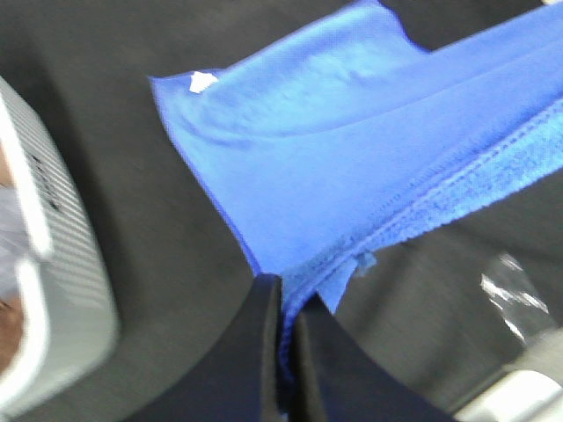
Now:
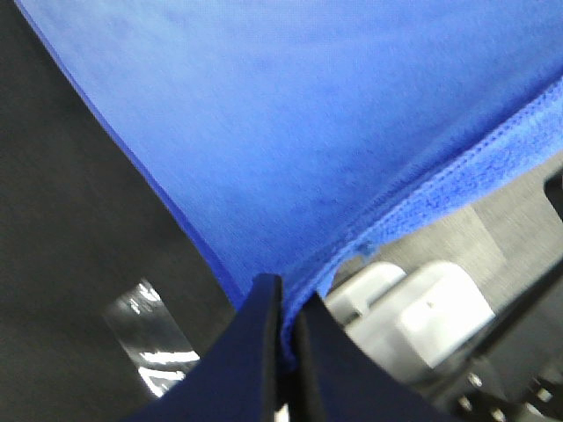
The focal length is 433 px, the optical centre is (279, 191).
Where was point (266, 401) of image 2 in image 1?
on the gripper
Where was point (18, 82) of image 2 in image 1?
[203, 242]
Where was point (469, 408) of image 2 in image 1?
out of view
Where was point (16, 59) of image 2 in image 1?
[202, 223]
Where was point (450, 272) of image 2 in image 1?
out of view
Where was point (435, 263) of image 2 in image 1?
out of view
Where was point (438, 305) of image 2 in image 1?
out of view
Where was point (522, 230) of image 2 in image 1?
out of view
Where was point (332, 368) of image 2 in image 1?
on the gripper
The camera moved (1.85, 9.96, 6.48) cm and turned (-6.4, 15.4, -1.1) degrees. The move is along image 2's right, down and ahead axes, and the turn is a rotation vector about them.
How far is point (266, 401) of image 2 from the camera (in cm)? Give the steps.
Same point in image 1: it moves with the camera, so can't triangulate
Depth: about 6.3 cm
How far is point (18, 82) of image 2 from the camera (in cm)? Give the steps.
Same point in image 1: (203, 242)
Lens distortion: small
Without the rotation = (203, 242) rotated by (6.4, -15.4, 1.1) degrees = (74, 193)
Disparity in y = 193 - 82 = 111 px
Pixels from centre = 193 - 191 = 2 px
Depth = (focal length * move down - pixels from centre * move ahead) / disparity = (433 * 9.96 - 2 * 6.48) / 111 = (4312.68 - 12.96) / 111 = 4299.72 / 111 = 38.7 cm
